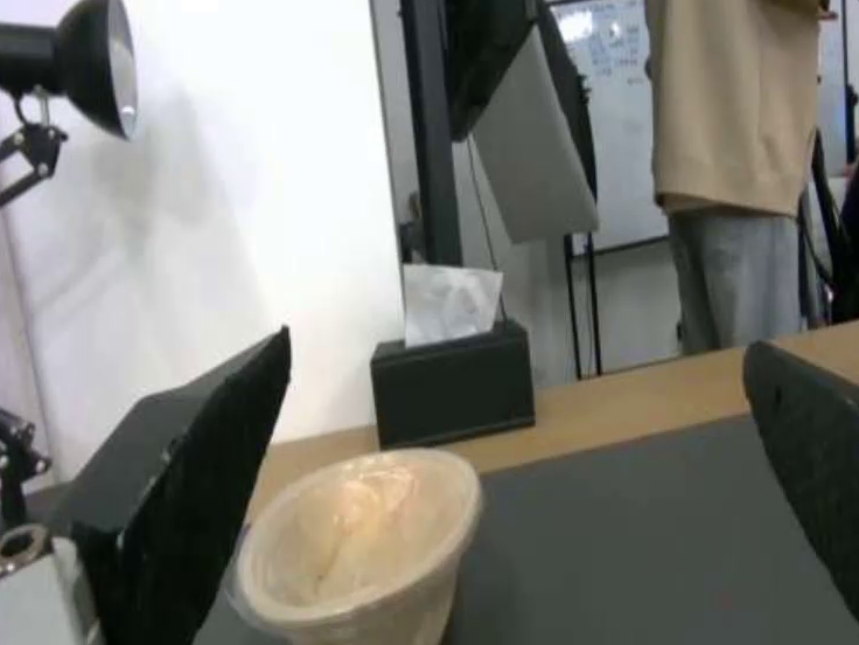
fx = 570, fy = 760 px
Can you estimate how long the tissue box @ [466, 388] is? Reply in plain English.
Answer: The length of the tissue box @ [466, 388] is about 19.5 centimetres.
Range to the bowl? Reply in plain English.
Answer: From the lens, the bowl is about 40.4 centimetres away.
